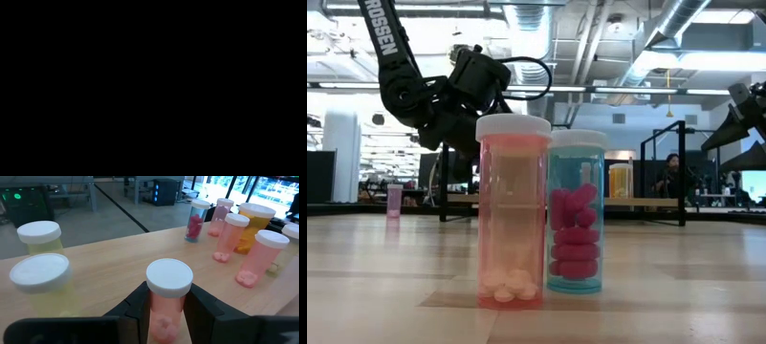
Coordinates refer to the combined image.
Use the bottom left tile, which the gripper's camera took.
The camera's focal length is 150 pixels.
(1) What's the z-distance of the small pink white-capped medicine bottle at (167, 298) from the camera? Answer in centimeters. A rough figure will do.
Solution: 8cm.
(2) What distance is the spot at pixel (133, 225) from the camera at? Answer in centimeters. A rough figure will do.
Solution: 231cm.
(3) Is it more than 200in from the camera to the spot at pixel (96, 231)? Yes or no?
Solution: No.
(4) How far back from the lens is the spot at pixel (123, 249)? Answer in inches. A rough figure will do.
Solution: 8in.
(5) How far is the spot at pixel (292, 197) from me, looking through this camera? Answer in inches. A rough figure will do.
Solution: 118in.
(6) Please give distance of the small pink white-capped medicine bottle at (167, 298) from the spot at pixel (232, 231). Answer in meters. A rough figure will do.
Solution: 0.14m.
